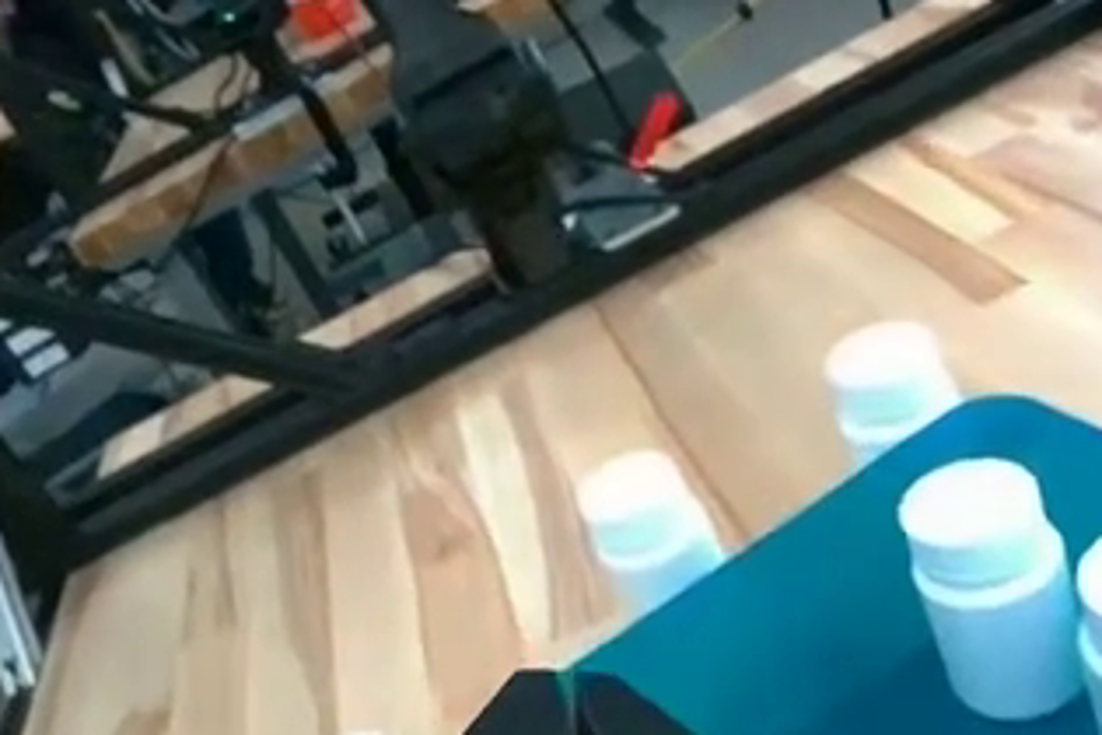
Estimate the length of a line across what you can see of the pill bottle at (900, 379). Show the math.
True size ≈ 3.7 cm
Opposite edges: (836, 409), (941, 360)
Apparent size = √((941 − 836)² + (409 − 360)²) = 116 px
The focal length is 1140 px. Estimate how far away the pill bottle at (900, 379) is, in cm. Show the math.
Distance from the camera = focal length × true size ÷ apparent size = 1140 × 3.7 ÷ 116 = 36.4 cm
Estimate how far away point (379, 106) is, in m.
1.58
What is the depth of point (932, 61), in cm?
68.6
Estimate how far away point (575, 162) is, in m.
0.73
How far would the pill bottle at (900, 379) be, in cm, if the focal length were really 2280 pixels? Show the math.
Distance from the camera = focal length × true size ÷ apparent size = 2280 × 3.7 ÷ 116 = 72.7 cm
